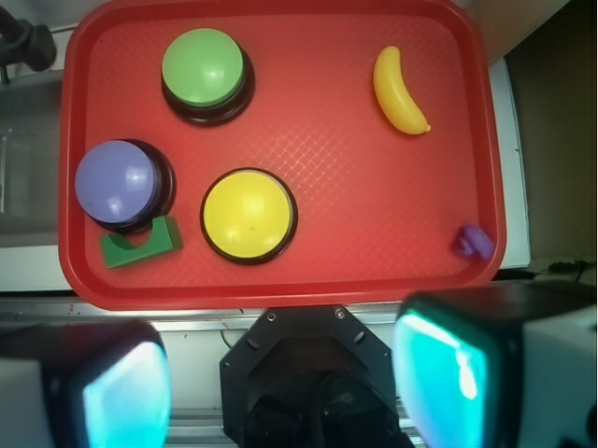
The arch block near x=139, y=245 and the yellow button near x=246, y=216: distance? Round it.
That's roughly 0.11 m.

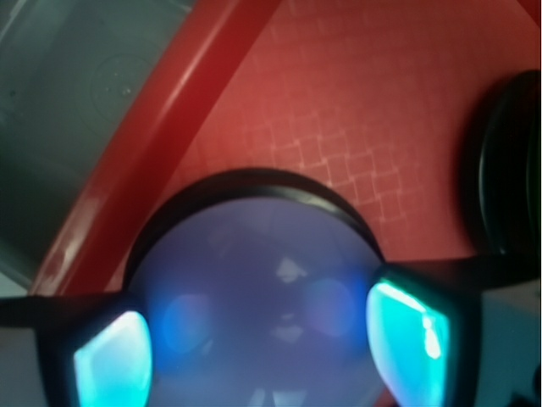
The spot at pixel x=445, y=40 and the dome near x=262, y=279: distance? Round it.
That's roughly 0.10 m.

